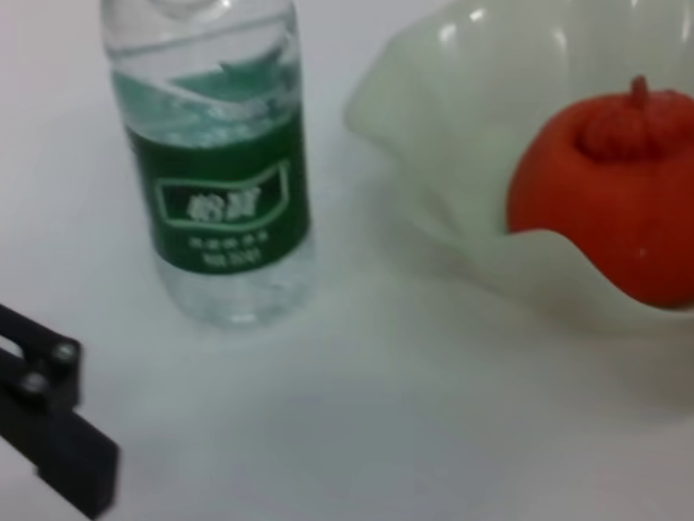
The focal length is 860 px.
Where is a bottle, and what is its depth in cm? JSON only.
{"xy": [216, 163], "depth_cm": 26.6}
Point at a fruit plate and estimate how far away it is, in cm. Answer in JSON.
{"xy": [436, 136], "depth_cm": 36.1}
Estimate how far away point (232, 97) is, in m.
0.255
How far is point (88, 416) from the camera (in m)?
0.289
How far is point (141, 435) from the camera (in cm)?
28.2
